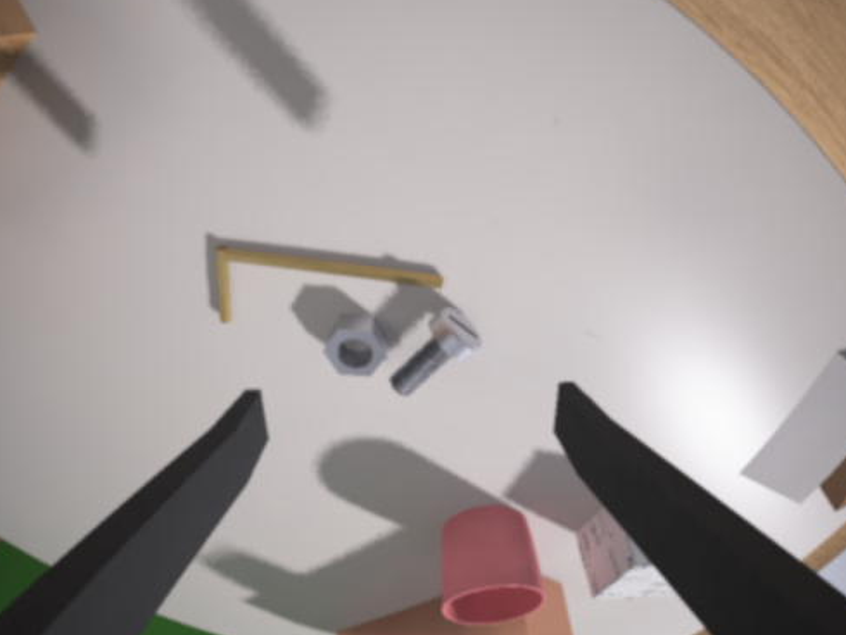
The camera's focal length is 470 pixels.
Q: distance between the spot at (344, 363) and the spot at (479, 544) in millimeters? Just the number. 113
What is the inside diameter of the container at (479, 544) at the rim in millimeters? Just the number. 47
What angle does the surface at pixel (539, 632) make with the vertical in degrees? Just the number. 1
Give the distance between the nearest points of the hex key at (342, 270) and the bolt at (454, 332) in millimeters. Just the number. 6
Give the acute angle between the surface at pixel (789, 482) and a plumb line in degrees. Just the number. 69
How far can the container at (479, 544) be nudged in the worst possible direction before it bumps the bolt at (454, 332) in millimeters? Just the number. 91
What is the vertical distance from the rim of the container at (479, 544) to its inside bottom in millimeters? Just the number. 43
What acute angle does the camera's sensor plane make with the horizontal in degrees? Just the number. 32
